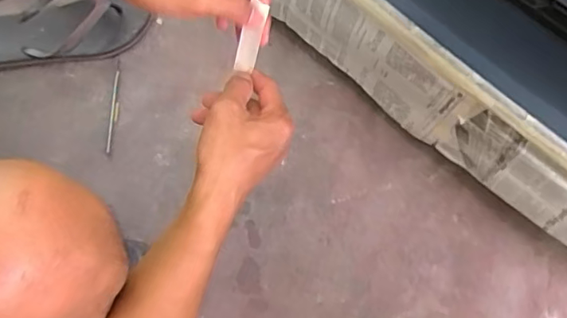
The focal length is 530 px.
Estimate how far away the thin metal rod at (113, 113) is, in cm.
76.5
